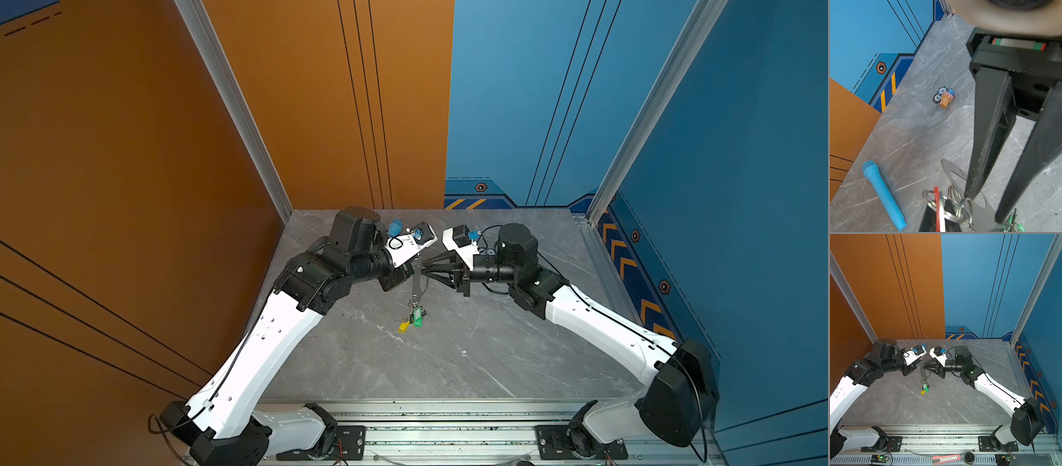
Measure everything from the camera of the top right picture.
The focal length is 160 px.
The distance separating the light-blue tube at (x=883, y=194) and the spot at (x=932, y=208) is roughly 46.1 cm.
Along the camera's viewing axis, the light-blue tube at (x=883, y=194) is 46.6 cm out.
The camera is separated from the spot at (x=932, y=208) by 8.0 cm.
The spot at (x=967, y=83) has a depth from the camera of 57.0 cm.
